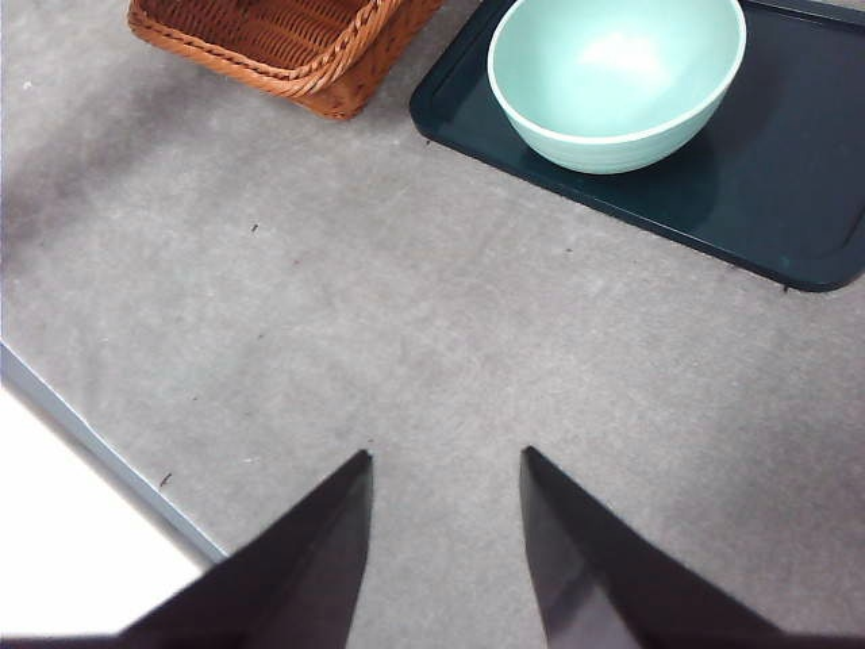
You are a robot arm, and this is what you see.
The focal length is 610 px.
Query: side-to-side offset of the bowl @ (604, 84) from fingertips
Result: 9 cm to the right
Query: For the bowl @ (604, 84), give the up-or-down offset from the gripper's boresight in the wrist image.
Result: 7 cm up
Query: Along the gripper frame's vertical axis, how far is the dark tray @ (764, 192) from where the gripper points?
Result: 2 cm up
Query: Is the dark tray @ (764, 192) beyond where the jaws end up after a 29 cm advance along their pointing direction? (Y/N)
Result: N
Query: Relative to the gripper, is the dark tray @ (764, 192) on the left? (Y/N)
Result: N
